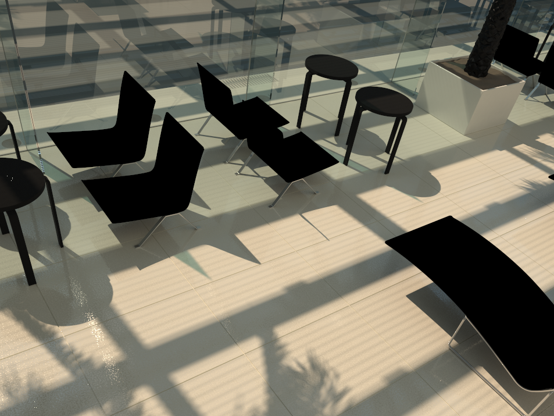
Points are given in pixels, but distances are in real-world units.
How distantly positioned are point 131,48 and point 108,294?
2.92 meters

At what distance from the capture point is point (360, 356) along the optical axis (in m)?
4.03

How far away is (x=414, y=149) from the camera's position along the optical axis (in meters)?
7.05

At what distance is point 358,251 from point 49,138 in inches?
142

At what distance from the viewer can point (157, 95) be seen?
20.8ft

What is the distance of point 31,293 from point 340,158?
3979 mm

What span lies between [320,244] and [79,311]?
2379 mm

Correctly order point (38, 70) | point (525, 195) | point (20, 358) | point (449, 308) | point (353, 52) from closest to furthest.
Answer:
point (20, 358) < point (449, 308) < point (38, 70) < point (525, 195) < point (353, 52)

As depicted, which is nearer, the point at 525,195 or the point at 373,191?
the point at 373,191

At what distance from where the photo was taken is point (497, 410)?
3783 mm

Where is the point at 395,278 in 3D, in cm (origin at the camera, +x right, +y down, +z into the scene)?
(114, 68, 488)

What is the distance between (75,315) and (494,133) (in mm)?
6447

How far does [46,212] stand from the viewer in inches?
194

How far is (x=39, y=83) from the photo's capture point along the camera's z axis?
5.45m

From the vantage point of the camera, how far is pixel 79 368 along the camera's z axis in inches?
140

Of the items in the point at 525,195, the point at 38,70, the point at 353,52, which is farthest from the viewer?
the point at 353,52

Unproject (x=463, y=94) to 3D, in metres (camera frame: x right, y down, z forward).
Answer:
(2.59, -1.54, 7.50)

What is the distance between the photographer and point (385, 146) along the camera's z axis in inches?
275

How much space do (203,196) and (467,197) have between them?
10.4 feet

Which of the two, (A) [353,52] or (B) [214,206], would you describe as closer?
(B) [214,206]

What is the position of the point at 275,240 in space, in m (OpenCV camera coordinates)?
(-0.02, 0.32, 5.09)

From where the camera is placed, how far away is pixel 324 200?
5.78 metres
